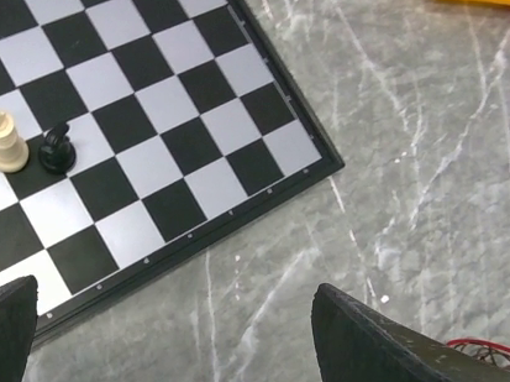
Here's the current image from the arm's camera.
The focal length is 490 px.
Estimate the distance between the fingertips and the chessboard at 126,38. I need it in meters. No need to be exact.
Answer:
0.27 m
